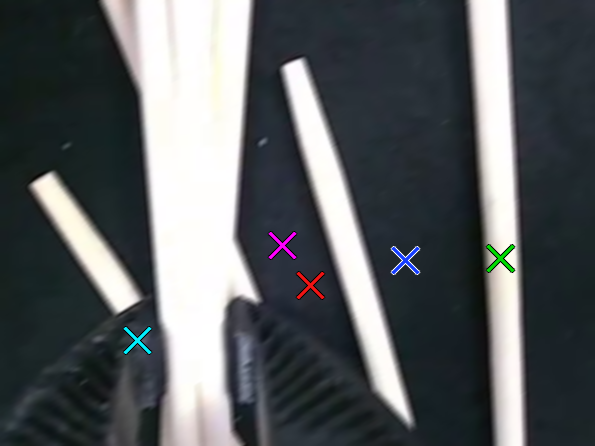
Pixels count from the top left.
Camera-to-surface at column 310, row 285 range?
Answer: Roughly 0.128 meters from the viewpoint.
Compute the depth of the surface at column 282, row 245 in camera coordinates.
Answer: Maybe 0.124 meters.
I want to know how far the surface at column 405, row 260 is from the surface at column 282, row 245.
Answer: Somewhere around 0.024 meters.
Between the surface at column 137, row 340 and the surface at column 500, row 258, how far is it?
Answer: Somewhere around 0.069 meters.
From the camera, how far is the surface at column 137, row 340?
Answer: Depth: 0.112 meters.
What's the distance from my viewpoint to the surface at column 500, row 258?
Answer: Looks like 0.131 meters.
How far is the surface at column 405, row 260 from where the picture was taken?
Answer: It's roughly 0.129 meters from the lens.
